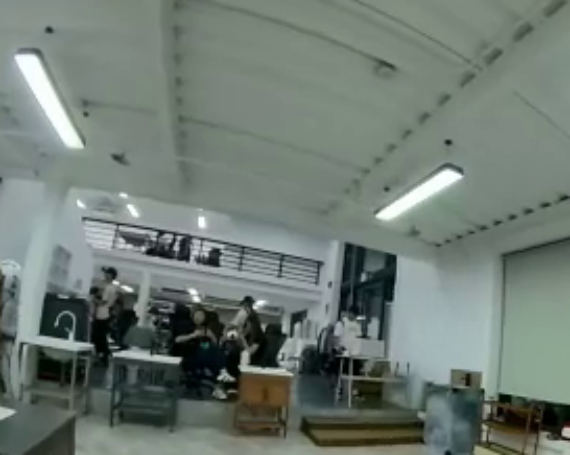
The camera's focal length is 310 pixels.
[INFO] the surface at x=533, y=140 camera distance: 214 centimeters
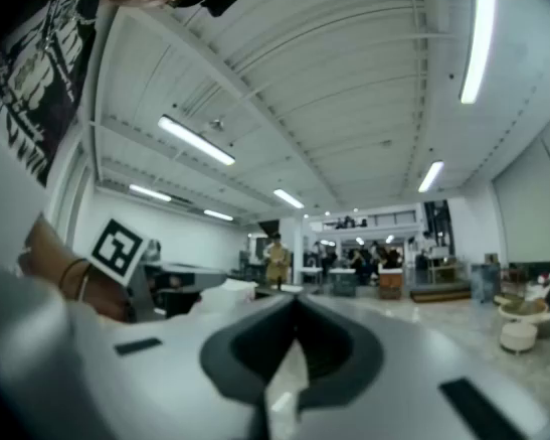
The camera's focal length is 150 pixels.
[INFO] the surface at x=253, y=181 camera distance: 367 centimeters
